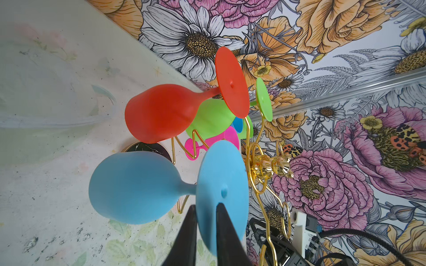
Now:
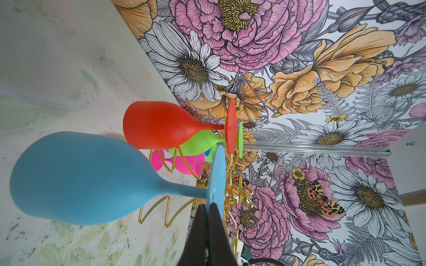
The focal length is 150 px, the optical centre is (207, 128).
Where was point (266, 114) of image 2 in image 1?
[303, 62]
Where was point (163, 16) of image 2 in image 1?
[148, 1]
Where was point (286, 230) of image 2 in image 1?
[367, 195]
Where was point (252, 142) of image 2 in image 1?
[295, 103]
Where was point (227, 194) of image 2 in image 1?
[257, 168]
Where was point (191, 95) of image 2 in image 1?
[208, 75]
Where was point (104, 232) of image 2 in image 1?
[158, 224]
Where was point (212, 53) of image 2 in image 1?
[211, 15]
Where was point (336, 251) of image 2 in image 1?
out of view
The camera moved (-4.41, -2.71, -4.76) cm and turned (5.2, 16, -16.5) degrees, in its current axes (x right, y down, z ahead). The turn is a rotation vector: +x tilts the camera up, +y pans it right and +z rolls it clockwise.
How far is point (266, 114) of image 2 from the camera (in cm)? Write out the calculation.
Match in image 1: (303, 62)
Lens distortion: small, but non-square pixels can throw off triangulation
Estimated depth ≈ 68.5 cm
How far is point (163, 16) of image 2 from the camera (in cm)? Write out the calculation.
Match in image 1: (148, 1)
Lens distortion: small, but non-square pixels can throw off triangulation
Estimated depth ≈ 40.2 cm
